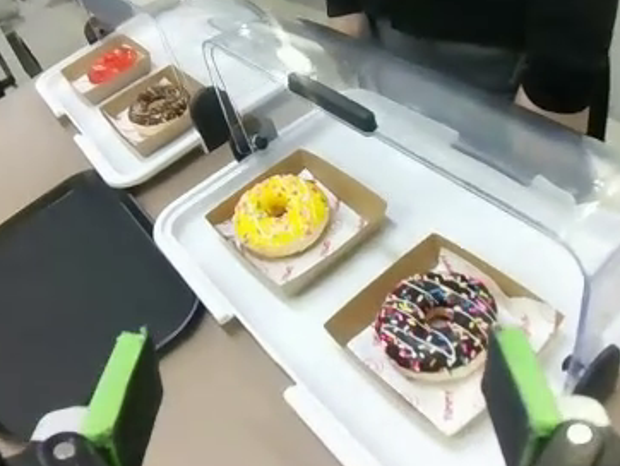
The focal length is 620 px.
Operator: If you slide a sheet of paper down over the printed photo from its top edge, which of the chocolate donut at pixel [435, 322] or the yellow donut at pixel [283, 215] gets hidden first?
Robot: The yellow donut.
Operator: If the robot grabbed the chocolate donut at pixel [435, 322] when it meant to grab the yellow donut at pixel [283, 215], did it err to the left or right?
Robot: Right.
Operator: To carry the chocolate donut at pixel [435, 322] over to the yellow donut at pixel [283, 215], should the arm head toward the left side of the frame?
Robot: Yes.
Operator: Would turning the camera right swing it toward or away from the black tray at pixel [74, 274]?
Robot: Away from.
